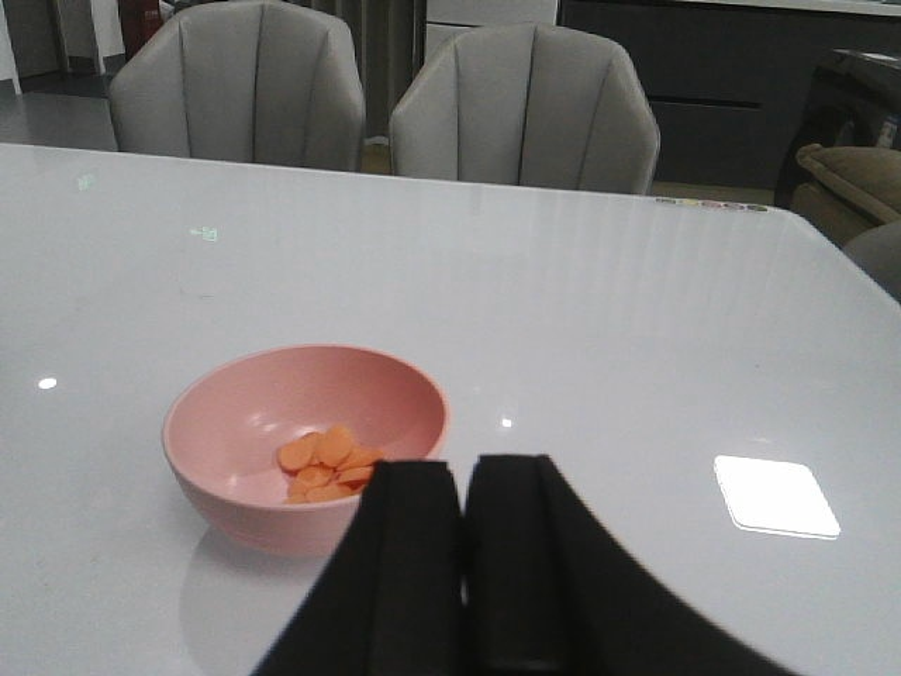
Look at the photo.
Question: Should the TCP slide left or right to align with the pink bowl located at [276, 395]?
Answer: left

